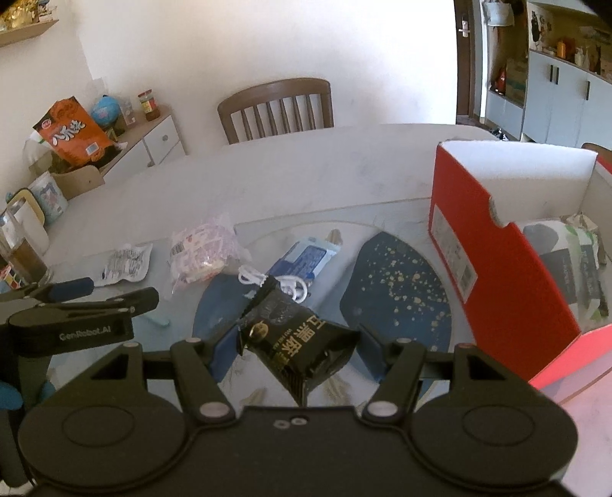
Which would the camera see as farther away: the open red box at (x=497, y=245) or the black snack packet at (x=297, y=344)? The open red box
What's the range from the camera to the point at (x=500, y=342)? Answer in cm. 16 cm
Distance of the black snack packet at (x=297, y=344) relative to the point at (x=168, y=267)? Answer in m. 0.27 m
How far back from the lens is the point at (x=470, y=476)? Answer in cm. 3 cm
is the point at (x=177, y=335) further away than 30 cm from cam Nope
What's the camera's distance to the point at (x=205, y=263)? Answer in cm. 28 cm
